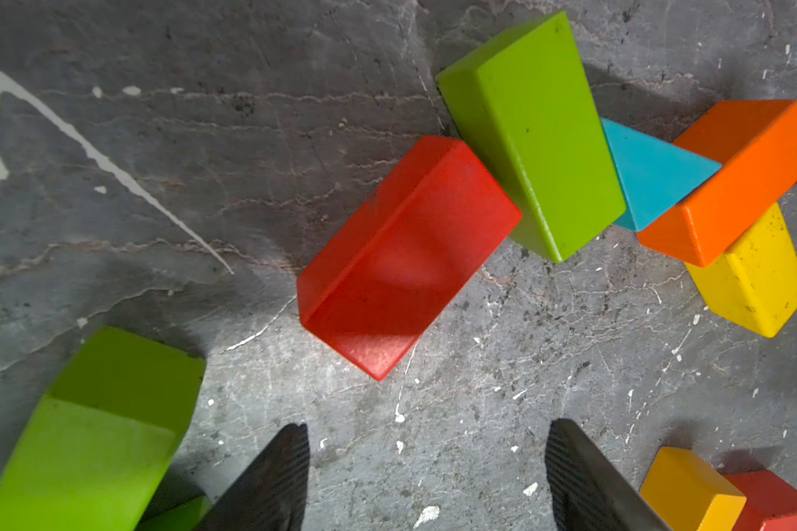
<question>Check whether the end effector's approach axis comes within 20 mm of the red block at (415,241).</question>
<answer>No.</answer>
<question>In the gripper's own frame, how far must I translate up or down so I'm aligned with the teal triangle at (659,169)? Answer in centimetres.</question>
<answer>Up by 4.9 cm.</answer>
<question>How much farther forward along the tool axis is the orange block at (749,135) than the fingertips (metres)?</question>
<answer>0.075 m.</answer>
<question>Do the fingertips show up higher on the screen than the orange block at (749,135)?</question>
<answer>No.</answer>
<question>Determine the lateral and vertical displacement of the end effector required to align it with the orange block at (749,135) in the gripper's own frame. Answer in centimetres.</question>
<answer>Right by 11.3 cm / up by 5.4 cm.</answer>
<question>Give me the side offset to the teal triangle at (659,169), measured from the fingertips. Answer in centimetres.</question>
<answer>Right by 7.2 cm.</answer>
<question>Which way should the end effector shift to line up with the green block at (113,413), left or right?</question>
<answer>Left.</answer>
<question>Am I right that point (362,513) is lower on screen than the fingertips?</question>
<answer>Yes.</answer>
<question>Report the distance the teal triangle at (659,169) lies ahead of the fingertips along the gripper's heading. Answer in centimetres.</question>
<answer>5.5 cm.</answer>
